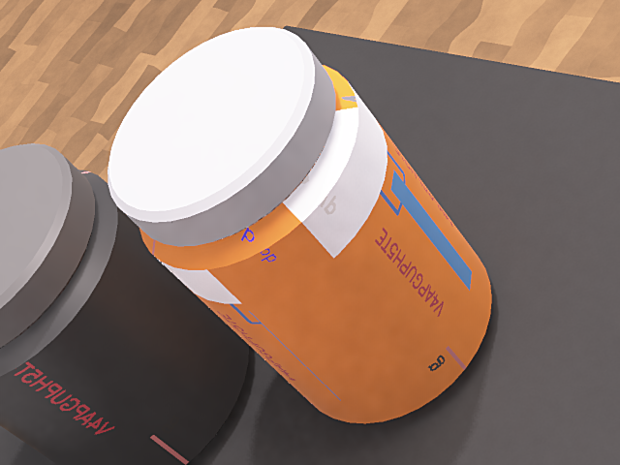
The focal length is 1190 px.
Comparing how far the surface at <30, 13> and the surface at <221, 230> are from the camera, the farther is the surface at <30, 13>.
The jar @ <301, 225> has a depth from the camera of 302 millimetres.
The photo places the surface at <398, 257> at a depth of 326 millimetres.
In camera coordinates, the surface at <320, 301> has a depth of 320 millimetres.
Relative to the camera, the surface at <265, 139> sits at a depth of 295 millimetres.
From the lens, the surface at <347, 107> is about 316 millimetres away.
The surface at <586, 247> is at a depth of 369 millimetres.
